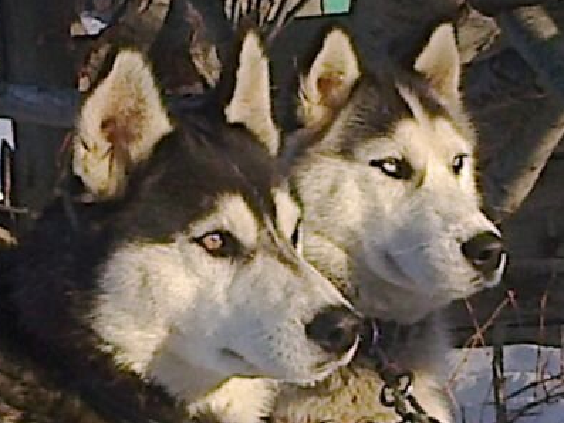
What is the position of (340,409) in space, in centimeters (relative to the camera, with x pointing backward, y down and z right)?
(-337, 45, 13)

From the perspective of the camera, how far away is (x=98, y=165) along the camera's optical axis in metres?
2.60

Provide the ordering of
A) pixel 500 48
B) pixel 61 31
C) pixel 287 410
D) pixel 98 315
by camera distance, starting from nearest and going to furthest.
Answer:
pixel 98 315, pixel 287 410, pixel 500 48, pixel 61 31

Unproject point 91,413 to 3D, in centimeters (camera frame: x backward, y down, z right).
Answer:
(-256, 35, -33)

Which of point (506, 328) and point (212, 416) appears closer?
point (212, 416)

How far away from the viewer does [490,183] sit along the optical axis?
514 cm

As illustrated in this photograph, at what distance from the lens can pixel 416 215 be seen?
3.37 metres

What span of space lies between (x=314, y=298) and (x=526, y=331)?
409cm

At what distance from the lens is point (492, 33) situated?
470cm

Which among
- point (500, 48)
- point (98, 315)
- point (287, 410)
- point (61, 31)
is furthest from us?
point (61, 31)

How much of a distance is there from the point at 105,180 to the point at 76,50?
3189 mm

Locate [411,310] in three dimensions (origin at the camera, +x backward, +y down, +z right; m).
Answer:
(-3.49, 0.23, 0.30)

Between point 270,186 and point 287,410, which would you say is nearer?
point 270,186

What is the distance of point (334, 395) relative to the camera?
11.1 feet

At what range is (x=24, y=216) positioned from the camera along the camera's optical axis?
3412mm

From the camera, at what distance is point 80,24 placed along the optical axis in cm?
585

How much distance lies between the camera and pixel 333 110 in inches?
140

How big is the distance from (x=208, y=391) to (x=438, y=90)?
141 cm

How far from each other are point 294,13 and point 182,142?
9.29 ft

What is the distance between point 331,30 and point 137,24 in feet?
7.11

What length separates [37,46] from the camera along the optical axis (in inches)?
224

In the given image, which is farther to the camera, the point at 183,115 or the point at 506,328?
the point at 506,328

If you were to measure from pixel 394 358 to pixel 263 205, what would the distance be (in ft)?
2.94
